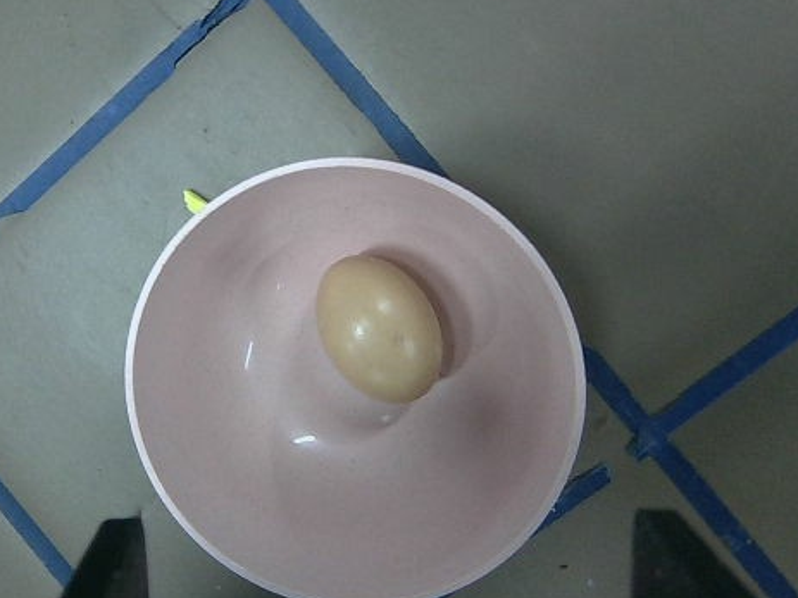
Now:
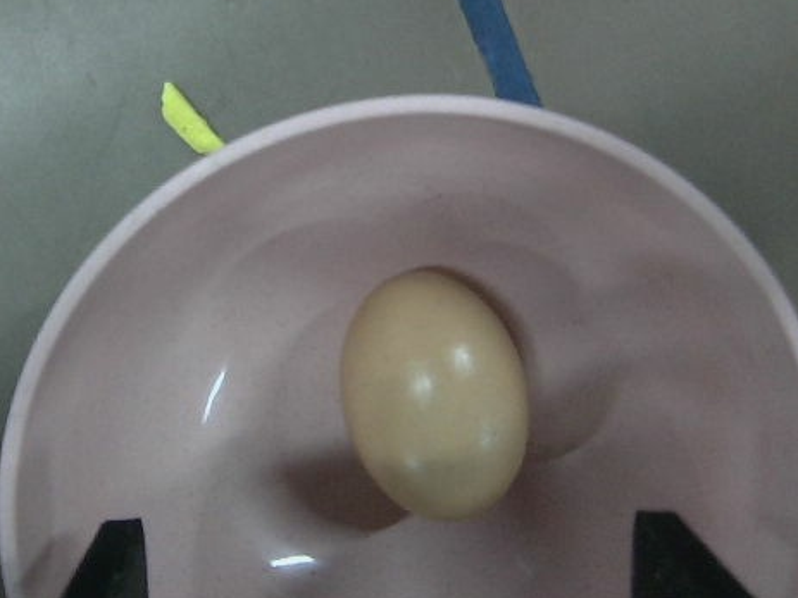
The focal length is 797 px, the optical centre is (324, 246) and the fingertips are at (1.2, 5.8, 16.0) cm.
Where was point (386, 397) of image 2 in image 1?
[340, 334]
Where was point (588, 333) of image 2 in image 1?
[470, 278]
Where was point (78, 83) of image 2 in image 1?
[138, 206]
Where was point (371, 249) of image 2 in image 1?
[320, 250]
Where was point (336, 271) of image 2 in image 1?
[305, 268]
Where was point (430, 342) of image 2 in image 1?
[361, 298]
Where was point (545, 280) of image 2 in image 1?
[426, 246]
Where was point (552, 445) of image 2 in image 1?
[471, 346]
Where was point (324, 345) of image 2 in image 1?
[312, 314]
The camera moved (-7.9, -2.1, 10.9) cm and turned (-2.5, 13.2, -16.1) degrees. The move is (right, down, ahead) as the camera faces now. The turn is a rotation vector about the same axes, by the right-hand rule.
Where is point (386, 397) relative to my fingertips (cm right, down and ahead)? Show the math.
In image 1: (340, 334)
Lens distortion: small
Corrected for the turn = (340, 334) rotated by (2.5, -13.2, 16.1) degrees = (136, 276)
Disparity in x = 136 - 386 = -250 px
Pixels from centre = 136 - 324 = -188 px
Depth = (focal length * move right - pixels from centre * move ahead) / disparity = (797 * (-7.9) - (-188) * 10.9) / (-250) = (-6296.3 - (-2049.2)) / (-250) = -4247.1 / (-250) = 17.0 cm
Right of the camera = (x - centre x) * depth / focal length = (386 - 324) * 17.0 / 797 = 1.3 cm
Down from the camera = (y - centre y) * depth / focal length = (397 - 246) * 17.0 / 797 = 3.2 cm
From the fingertips = (right, down, depth) - fingertips = (1.3, 3.2, 17.0) - (1.2, 5.8, 16.0) = (0.1, -2.6, 1.0) cm
Would closing now pinch that exact spot? no
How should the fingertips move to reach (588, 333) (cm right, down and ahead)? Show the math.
In image 1: (470, 278)
Lens distortion: small
Corrected for the turn = (470, 278) rotated by (2.5, -13.2, 16.1) degrees = (278, 256)
Disparity in x = 278 - 588 = -310 px
Pixels from centre = 278 - 324 = -46 px
Depth = (focal length * move right - pixels from centre * move ahead) / disparity = (797 * (-7.9) - (-46) * 10.9) / (-310) = (-6296.3 - (-501.4)) / (-310) = -5794.9 / (-310) = 18.7 cm
Right of the camera = (x - centre x) * depth / focal length = (588 - 324) * 18.7 / 797 = 6.2 cm
Down from the camera = (y - centre y) * depth / focal length = (333 - 246) * 18.7 / 797 = 2.0 cm
From the fingertips = (right, down, depth) - fingertips = (6.2, 2.0, 18.7) - (1.2, 5.8, 16.0) = (5.0, -3.8, 2.7) cm
Would closing now pinch that exact spot? no
